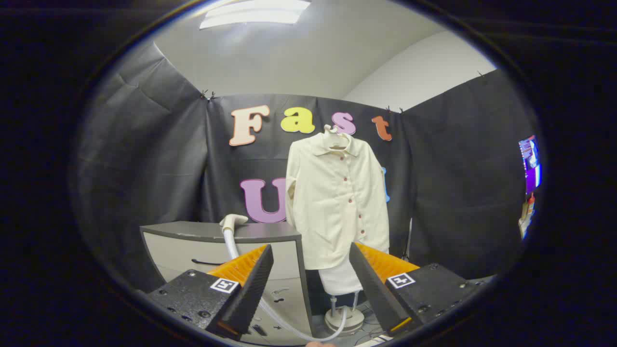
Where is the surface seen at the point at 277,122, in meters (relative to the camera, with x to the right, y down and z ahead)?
(-0.231, -0.443, 0.978)

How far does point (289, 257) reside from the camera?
14.97 inches

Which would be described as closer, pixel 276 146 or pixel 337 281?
pixel 337 281

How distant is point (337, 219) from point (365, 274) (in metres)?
0.477

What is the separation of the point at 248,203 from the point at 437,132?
1.491 meters

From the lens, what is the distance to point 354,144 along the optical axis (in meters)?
0.667

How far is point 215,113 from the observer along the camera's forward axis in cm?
85.6

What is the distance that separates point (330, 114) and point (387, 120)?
0.609 metres

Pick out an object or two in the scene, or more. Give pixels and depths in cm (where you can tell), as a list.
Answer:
- steamer stand pole (332,303)
- cream button-up shirt (337,202): 58.0 cm
- grey cabinet (212,233): 37.7 cm

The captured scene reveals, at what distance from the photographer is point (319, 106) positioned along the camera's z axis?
1.110m

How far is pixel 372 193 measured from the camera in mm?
627

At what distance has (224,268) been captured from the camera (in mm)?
89

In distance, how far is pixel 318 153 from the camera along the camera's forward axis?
62.6 centimetres

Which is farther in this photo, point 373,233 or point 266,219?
point 266,219

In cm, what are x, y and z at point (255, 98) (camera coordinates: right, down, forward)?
(-41.8, -69.2, 96.6)

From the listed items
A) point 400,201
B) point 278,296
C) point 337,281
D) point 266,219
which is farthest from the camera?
point 400,201

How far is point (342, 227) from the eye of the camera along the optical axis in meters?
0.559

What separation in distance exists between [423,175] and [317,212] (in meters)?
1.063
